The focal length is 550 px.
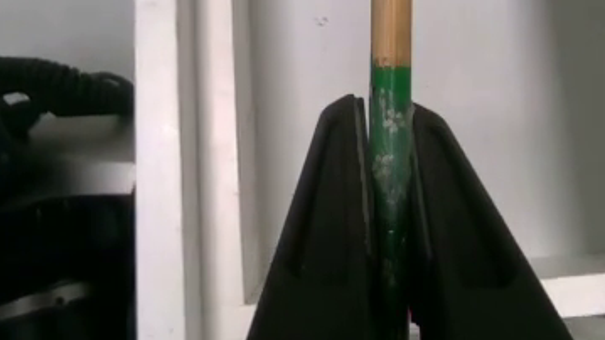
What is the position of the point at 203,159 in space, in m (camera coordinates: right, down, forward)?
(-0.044, -0.005, 0.247)

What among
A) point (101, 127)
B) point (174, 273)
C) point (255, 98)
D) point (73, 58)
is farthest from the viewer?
point (73, 58)

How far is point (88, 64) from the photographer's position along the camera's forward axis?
30.01 inches

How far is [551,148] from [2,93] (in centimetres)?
47.7

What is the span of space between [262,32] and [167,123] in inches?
8.00

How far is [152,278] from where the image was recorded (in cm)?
21.5

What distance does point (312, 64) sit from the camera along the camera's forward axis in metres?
0.407

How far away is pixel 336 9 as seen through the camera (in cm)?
41.3

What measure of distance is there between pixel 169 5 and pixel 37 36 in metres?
0.638

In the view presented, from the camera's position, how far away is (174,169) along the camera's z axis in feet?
0.715

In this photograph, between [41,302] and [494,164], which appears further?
[41,302]

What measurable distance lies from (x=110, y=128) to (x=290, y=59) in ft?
0.746

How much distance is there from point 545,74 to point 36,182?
0.457 m

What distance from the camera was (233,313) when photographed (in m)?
0.247

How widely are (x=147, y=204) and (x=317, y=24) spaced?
0.240 metres

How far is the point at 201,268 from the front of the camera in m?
0.238

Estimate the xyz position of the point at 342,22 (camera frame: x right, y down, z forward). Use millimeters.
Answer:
(31, -113, 412)

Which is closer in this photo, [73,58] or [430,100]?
[430,100]

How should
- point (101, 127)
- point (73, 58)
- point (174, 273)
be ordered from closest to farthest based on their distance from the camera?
point (174, 273) → point (101, 127) → point (73, 58)

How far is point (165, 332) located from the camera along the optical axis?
0.212 metres

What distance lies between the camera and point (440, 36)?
415 millimetres

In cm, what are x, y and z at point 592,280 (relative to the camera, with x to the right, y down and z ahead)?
(13.5, 5.2, 25.0)
